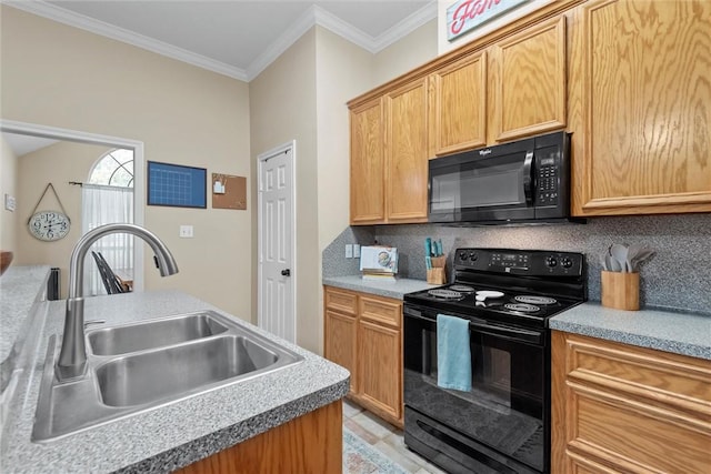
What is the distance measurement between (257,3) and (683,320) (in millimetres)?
3266

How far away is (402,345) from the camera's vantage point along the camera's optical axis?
1.99m

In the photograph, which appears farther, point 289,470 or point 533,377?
point 533,377

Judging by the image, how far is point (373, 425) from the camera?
2182 mm

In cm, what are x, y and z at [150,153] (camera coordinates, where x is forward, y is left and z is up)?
(304, 192, 78)

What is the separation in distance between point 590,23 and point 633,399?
1.63 meters

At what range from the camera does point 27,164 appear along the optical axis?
2.72m

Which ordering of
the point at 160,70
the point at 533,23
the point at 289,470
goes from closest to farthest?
the point at 289,470
the point at 533,23
the point at 160,70

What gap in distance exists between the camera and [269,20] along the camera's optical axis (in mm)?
2744

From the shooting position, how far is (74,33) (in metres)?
2.69

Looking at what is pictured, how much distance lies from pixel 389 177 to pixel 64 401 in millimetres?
2180

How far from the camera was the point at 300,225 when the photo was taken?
2818 millimetres

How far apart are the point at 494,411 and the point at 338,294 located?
1.32 meters

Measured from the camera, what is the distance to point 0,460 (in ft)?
1.49

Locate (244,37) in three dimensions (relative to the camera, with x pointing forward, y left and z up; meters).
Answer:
(2.97, 1.01, 1.83)

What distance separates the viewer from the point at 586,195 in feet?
5.11

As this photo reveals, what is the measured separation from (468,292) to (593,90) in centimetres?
119

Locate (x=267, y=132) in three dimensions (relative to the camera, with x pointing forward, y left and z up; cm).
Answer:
(332, 90, 107)

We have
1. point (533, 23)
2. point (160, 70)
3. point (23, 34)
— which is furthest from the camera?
point (160, 70)

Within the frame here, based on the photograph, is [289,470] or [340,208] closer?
[289,470]

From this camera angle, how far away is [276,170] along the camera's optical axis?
3.19 m

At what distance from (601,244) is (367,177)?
1632 millimetres

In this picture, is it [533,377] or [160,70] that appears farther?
[160,70]
